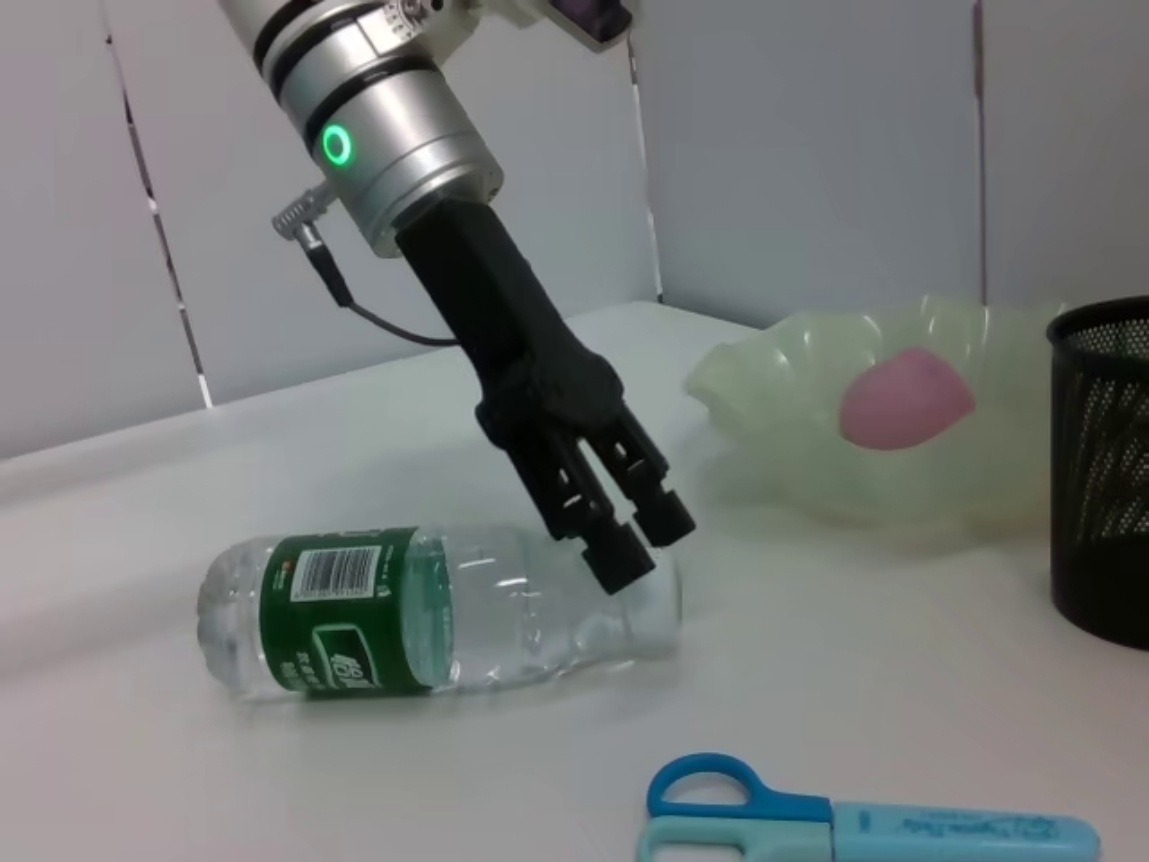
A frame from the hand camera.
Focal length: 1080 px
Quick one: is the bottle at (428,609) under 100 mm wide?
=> yes
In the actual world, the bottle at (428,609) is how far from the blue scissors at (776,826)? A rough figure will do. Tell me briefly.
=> The bottle at (428,609) and the blue scissors at (776,826) are 148 mm apart.
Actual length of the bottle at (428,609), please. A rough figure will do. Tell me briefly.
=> Lengthwise, the bottle at (428,609) comes in at around 183 mm.
